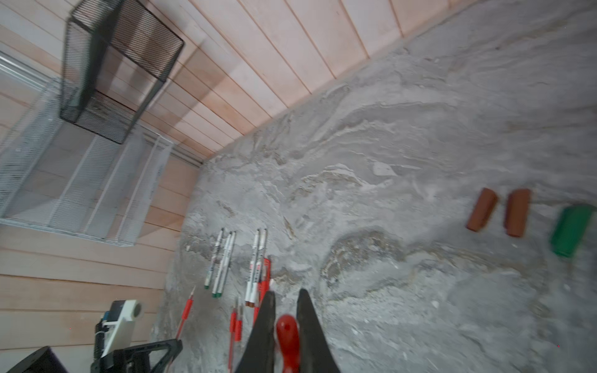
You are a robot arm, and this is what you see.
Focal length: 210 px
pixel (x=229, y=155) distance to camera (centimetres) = 69.0
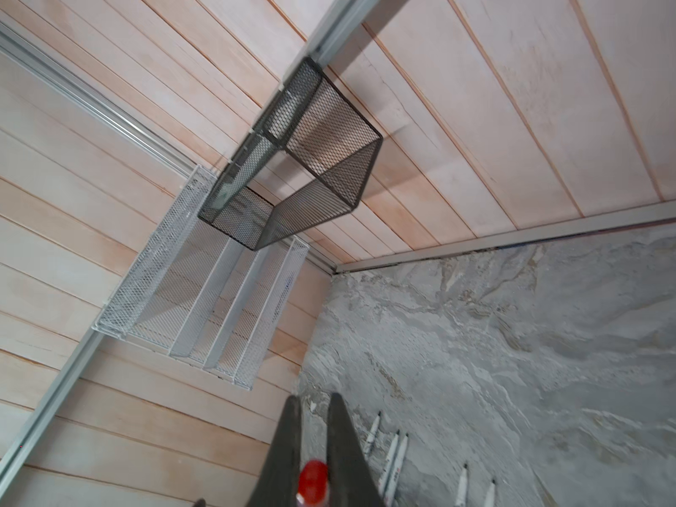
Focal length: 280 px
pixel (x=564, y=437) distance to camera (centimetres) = 30.4
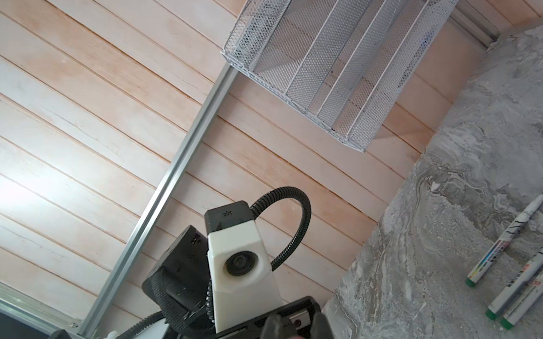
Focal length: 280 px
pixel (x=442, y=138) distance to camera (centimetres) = 51.8
